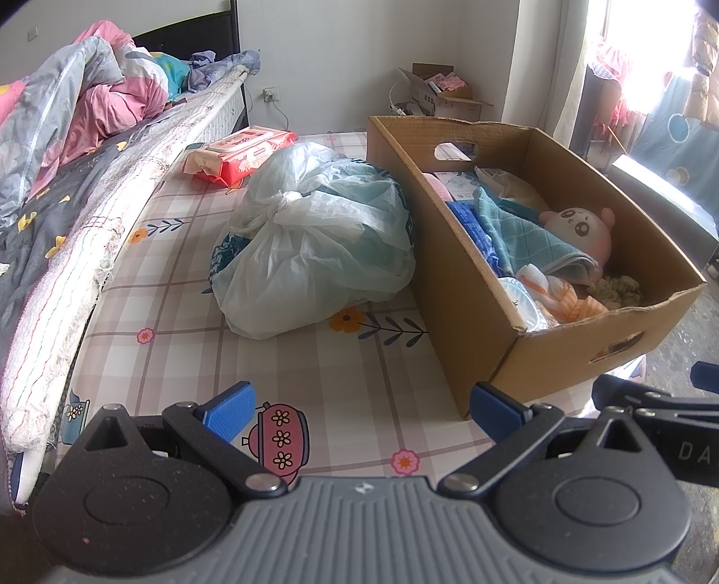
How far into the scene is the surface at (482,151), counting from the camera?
From the viewpoint of this photo, the surface at (482,151) is 47.5 centimetres away.

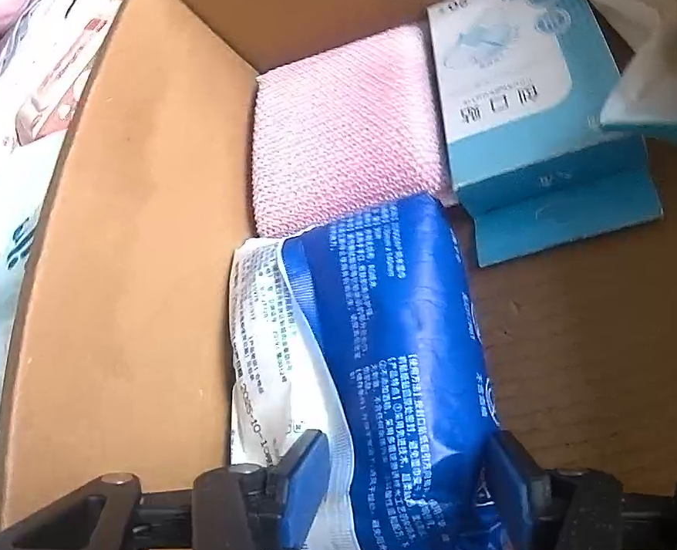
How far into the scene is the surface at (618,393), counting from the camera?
From the viewpoint of this photo, the surface at (618,393) is 16.3 centimetres away.

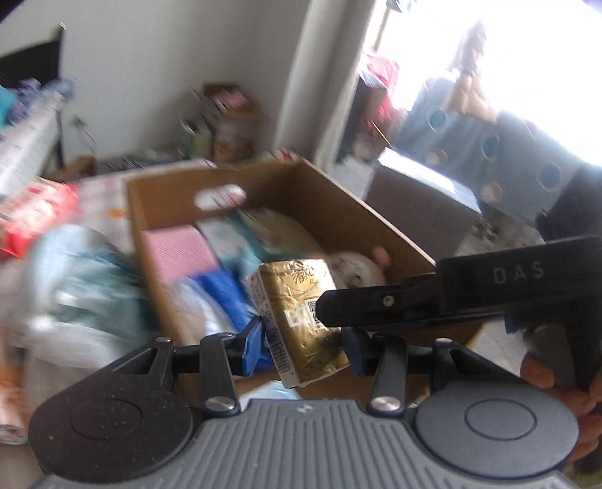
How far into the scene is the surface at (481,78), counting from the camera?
From the viewpoint of this photo, the surface at (481,78) is 120.4 centimetres away.

